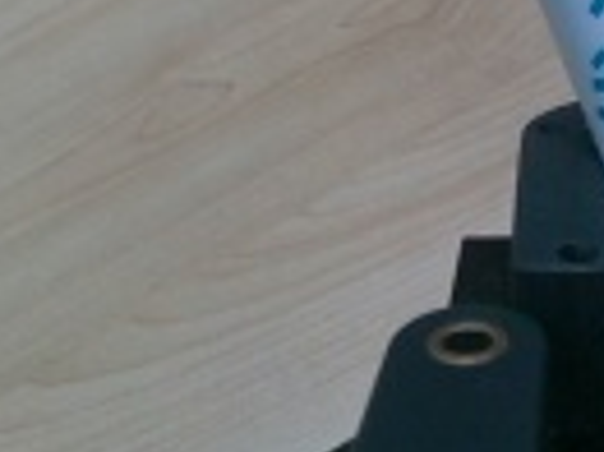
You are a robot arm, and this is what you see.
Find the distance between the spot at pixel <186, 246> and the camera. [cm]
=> ~30.4 cm
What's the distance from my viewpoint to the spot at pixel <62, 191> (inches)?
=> ~12.7 in
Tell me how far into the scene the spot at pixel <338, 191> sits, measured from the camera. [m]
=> ~0.297 m
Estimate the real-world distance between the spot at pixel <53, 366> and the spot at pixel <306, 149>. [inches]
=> ~3.5 in
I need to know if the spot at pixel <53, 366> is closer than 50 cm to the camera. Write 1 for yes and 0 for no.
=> 1
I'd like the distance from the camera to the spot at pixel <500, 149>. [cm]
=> ~28.8 cm
